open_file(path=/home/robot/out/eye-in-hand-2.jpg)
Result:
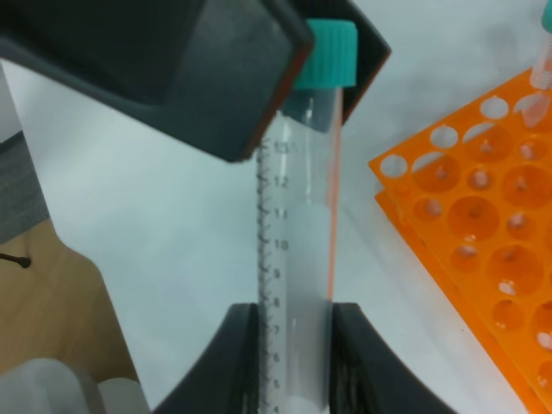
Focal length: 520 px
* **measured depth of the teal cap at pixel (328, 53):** 4 in
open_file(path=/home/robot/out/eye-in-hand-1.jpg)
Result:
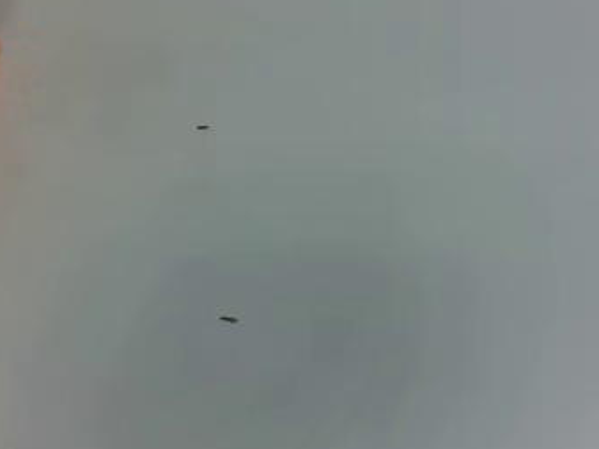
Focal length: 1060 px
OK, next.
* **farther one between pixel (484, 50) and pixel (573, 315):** pixel (484, 50)
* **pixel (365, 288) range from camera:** 19 in
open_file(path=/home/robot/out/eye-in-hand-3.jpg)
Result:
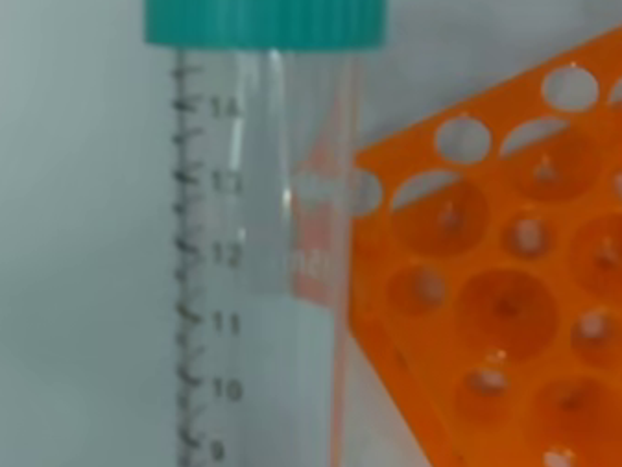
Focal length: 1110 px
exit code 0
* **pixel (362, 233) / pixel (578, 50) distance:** 3 in
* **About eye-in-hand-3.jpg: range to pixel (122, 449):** 14 in
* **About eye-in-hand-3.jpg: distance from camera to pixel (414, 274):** 12 in
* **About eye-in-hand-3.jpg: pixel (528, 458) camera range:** 11 in
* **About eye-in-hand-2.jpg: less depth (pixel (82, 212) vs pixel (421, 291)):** pixel (421, 291)
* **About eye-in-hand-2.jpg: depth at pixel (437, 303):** 13 in
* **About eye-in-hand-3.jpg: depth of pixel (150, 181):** 14 in
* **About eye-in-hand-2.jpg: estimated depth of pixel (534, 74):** 12 in
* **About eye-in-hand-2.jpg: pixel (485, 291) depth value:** 11 in
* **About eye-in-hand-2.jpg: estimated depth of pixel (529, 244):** 11 in
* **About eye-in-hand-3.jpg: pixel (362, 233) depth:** 12 in
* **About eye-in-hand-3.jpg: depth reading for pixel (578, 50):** 13 in
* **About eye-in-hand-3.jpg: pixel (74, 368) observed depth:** 14 in
